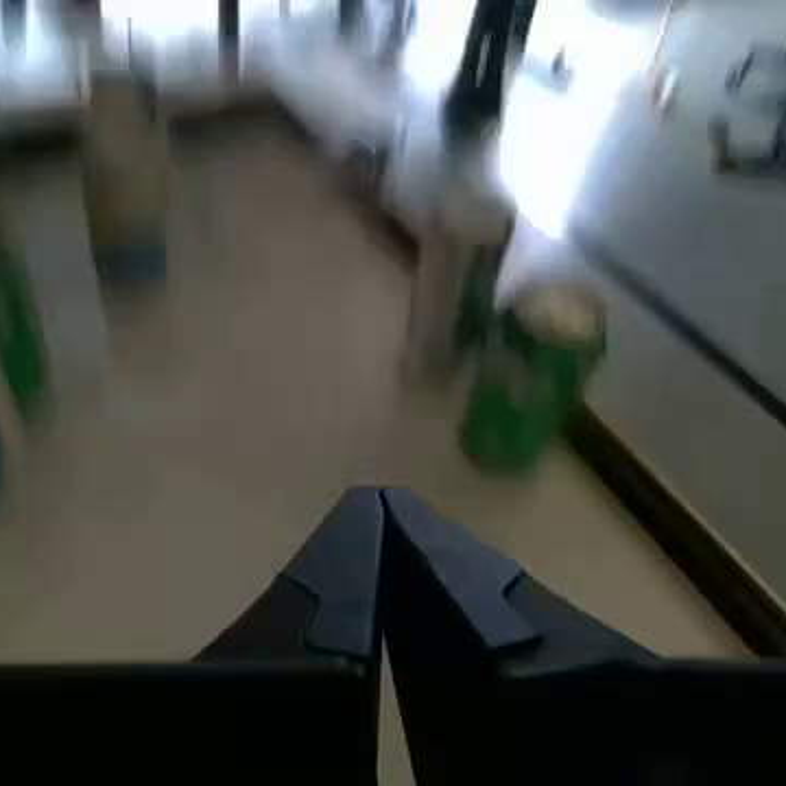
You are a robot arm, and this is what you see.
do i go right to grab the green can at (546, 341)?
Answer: Yes.
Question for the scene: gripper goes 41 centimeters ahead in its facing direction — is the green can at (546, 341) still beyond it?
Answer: No.
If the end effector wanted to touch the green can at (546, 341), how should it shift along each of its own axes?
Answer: 11.1 centimeters right / 5.0 centimeters down / 26.5 centimeters forward.
